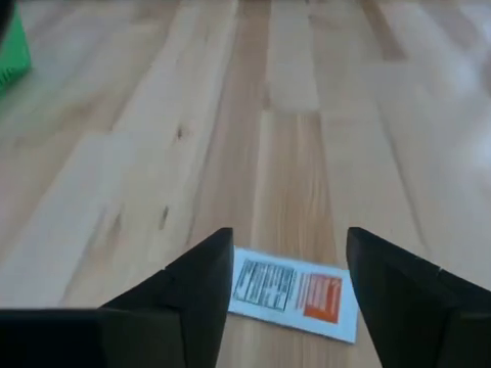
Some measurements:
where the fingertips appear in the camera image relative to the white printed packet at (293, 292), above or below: above
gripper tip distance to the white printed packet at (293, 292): 2 inches
